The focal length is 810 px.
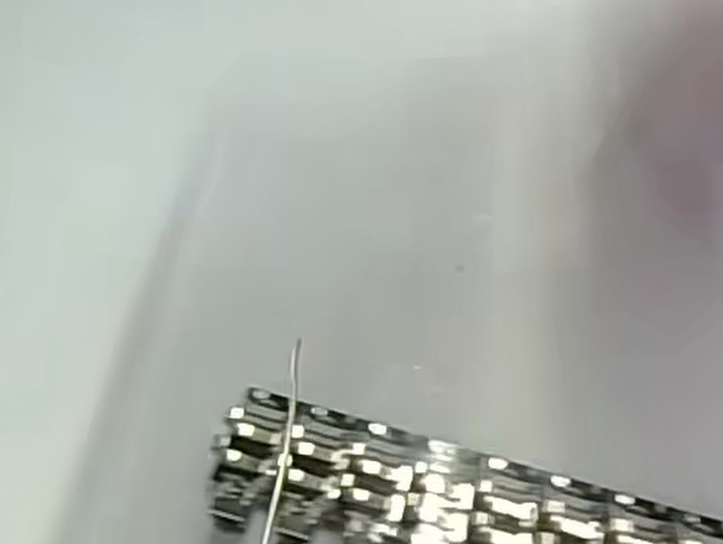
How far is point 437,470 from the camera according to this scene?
0.487 ft

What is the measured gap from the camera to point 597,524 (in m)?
0.143

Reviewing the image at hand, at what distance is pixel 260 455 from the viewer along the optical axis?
0.149 metres

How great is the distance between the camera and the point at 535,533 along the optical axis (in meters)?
0.142

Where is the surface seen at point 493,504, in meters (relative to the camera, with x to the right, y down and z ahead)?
(0.023, 0.039, 0.145)

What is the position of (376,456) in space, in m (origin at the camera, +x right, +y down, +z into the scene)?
(0.003, 0.031, 0.150)

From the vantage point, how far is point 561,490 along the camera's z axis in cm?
14.6

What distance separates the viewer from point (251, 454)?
0.490ft

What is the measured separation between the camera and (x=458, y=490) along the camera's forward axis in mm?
146

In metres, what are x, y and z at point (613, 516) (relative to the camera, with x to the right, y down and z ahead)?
(0.043, 0.040, 0.143)

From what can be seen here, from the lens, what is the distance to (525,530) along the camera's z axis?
0.142 metres

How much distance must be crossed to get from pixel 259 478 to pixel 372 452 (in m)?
0.020

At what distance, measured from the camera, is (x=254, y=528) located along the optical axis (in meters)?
0.144
